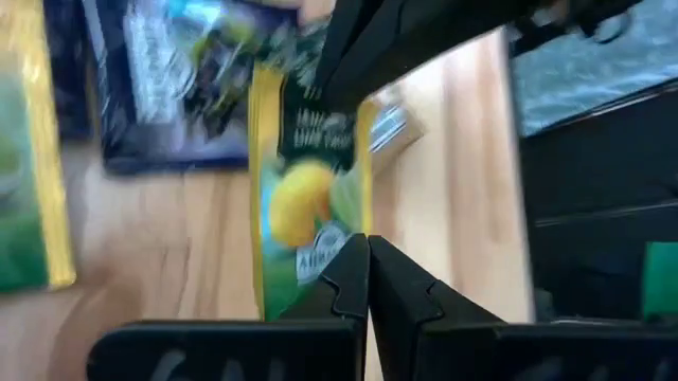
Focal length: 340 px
what's the real distance the spot at column 660, row 68 to the spot at column 173, row 26
Roughly is fine. Don't use digits.

Two hundred twenty-four centimetres

Find the distance between the spot at column 497, row 82 and the spot at column 389, row 236. Roughly is fine. Don't use digits.

Nineteen centimetres

Range to the spot at column 27, row 356? Roughly is fine. Don't use digits.

Seven centimetres

Camera-to-spot at column 653, row 111 range? Roughly is fine. Don't use digits.

One hundred sixty-three centimetres

